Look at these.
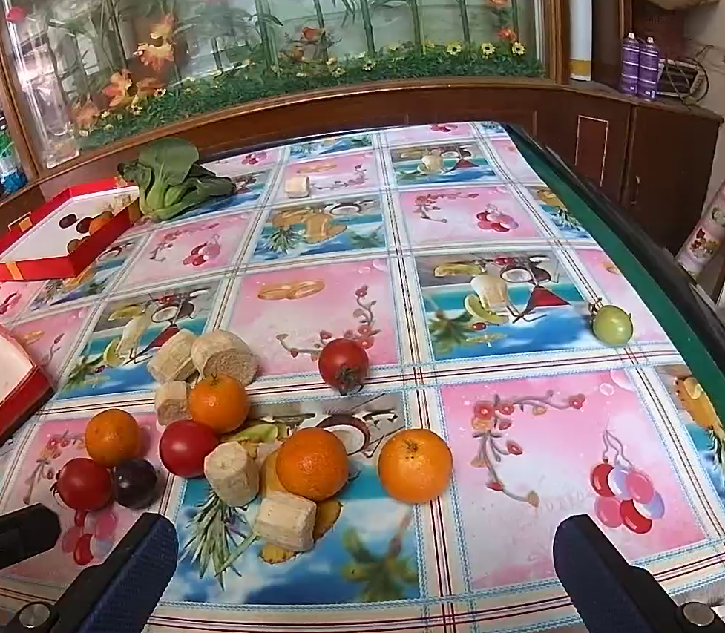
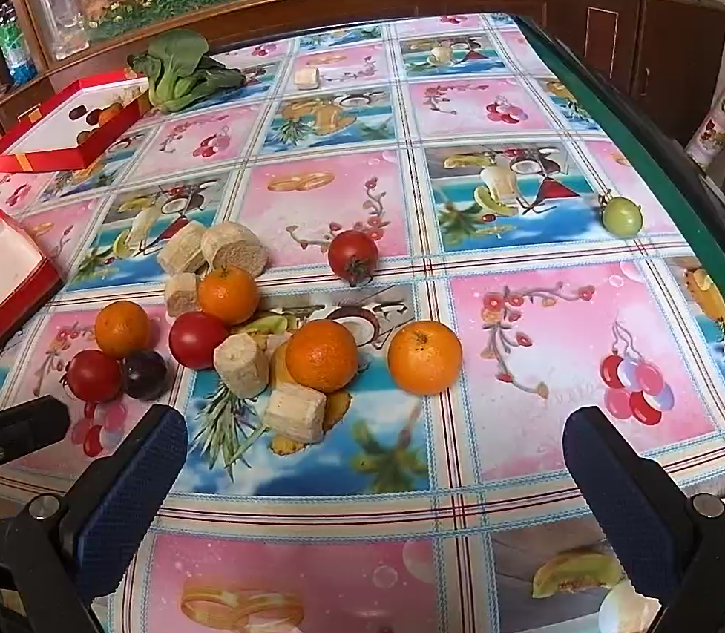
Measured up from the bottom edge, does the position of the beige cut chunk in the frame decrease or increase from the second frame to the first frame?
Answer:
Decrease.
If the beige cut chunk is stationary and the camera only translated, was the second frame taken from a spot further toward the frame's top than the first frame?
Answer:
No.
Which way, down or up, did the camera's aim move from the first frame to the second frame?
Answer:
Down.
